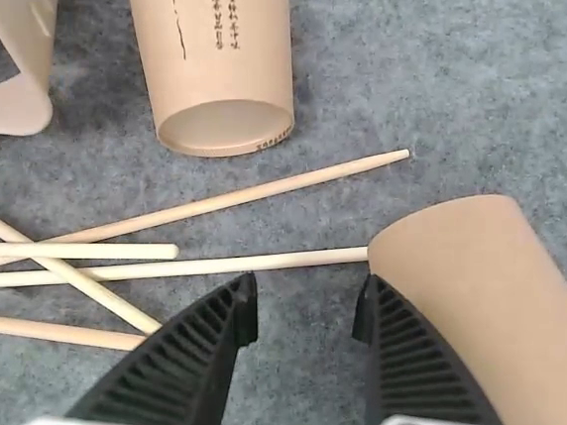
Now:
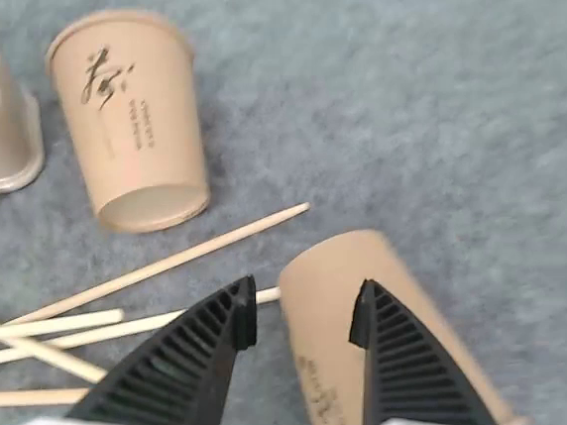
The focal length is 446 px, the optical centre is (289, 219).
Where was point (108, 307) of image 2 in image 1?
[159, 240]
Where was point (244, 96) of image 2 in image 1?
[342, 7]
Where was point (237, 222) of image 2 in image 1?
[318, 161]
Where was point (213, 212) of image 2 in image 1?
[291, 144]
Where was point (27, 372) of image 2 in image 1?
[62, 302]
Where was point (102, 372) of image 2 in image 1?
[144, 320]
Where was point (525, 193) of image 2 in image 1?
out of view
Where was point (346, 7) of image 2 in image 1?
out of view
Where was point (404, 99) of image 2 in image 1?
[545, 35]
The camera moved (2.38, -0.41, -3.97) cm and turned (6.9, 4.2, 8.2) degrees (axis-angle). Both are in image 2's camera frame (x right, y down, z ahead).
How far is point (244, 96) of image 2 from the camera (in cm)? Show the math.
Same point in image 1: (342, 7)
Lens distortion: small
With the camera's turn undone = (342, 7) rotated by (-6.9, -4.2, -8.2) degrees = (282, 67)
Parallax in x = 282 - 244 = 38 px
Pixels from centre = 282 - 289 = -7 px
Depth = (focal length * move right - pixels from centre * move ahead) / parallax = (446 * 2.38 - (-7) * (-3.97)) / 38 = (1061.48 - 27.79) / 38 = 1033.69 / 38 = 27.2 cm
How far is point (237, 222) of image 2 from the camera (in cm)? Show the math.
Same point in image 1: (318, 161)
Lens distortion: small
With the camera's turn undone = (318, 161) rotated by (-6.9, -4.2, -8.2) degrees = (281, 214)
Parallax in x = 281 - 237 = 44 px
Pixels from centre = 281 - 289 = -8 px
Depth = (focal length * move right - pixels from centre * move ahead) / parallax = (446 * 2.38 - (-8) * (-3.97)) / 44 = (1061.48 - 31.76) / 44 = 1029.72 / 44 = 23.4 cm
